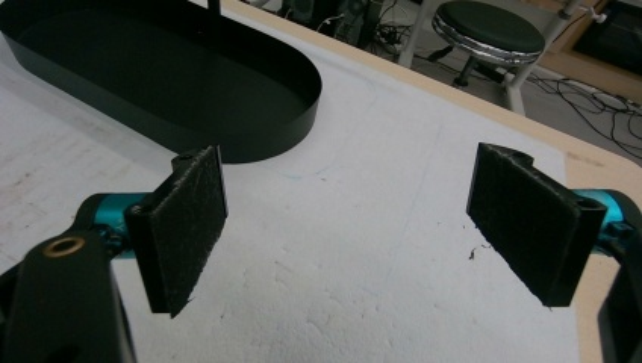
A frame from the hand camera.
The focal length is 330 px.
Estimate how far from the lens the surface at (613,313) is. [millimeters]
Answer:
63 mm
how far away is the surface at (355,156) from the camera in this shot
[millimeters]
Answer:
276 mm
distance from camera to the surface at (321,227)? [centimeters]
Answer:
22.3 cm
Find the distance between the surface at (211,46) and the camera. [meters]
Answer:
0.343 m
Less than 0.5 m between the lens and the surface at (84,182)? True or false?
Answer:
True
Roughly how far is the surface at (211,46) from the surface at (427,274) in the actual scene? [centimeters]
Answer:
30.2 cm
